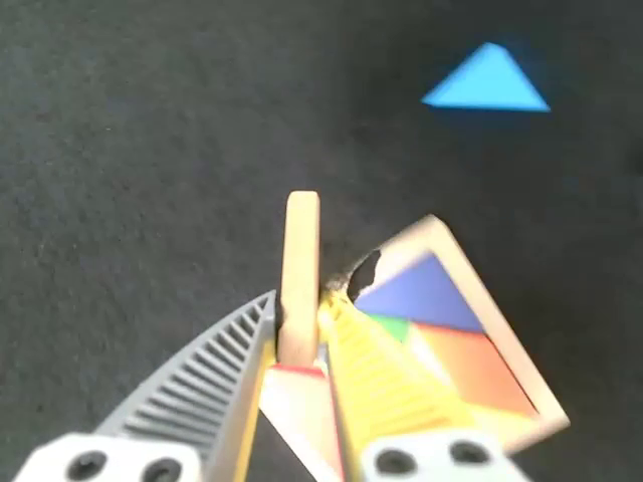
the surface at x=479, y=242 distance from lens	7.8 inches.
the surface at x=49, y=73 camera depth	7.4 inches.
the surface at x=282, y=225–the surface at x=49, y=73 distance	4.5 inches.
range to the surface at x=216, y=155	7.6 inches.
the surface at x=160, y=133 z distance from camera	7.6 inches.
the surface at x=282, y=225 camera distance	7.9 inches.
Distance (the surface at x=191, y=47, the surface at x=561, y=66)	5.7 inches.
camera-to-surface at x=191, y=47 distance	7.2 inches.
